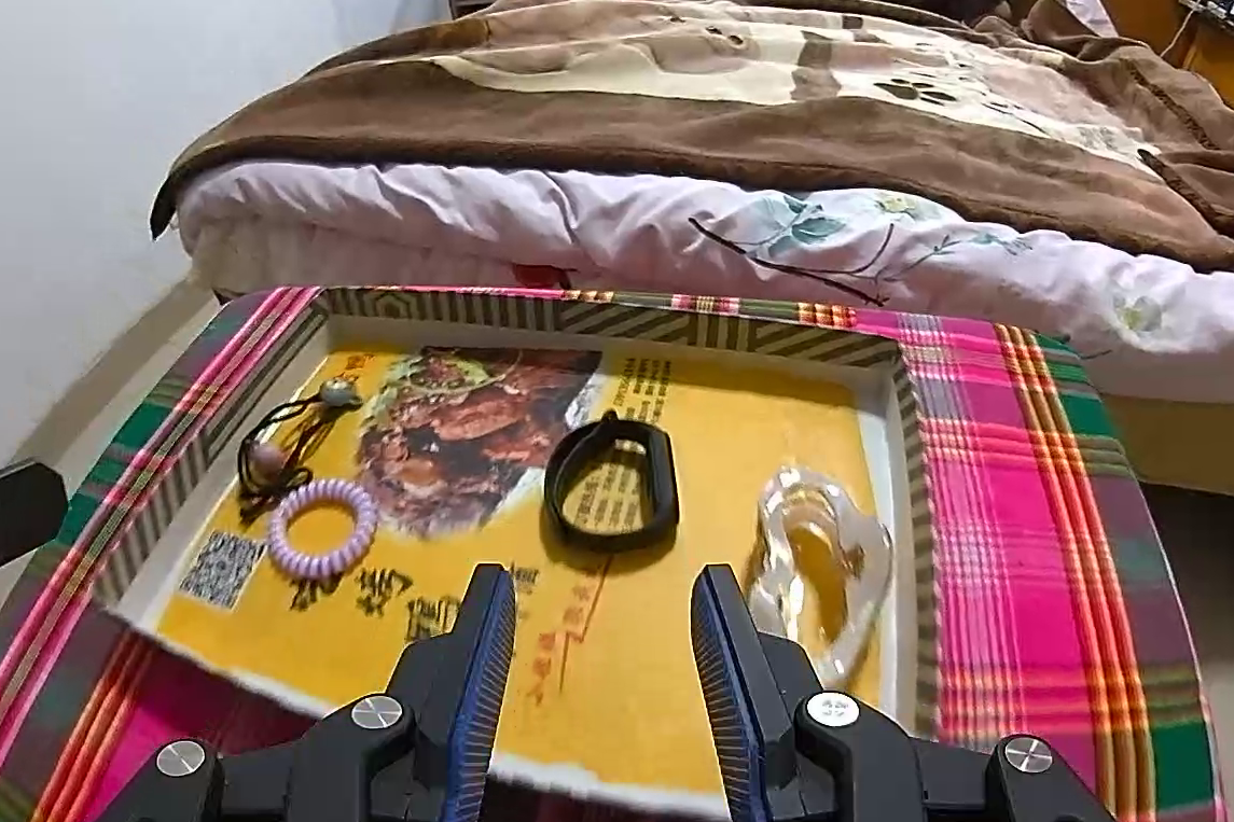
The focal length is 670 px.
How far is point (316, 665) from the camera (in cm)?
23.1
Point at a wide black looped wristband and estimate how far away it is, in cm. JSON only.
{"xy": [581, 447], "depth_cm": 28.5}
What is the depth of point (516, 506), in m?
0.281
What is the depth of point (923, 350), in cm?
34.8
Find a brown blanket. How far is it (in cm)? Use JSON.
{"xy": [1048, 126], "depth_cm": 82.7}
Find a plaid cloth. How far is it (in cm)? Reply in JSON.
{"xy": [1061, 617], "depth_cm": 22.1}
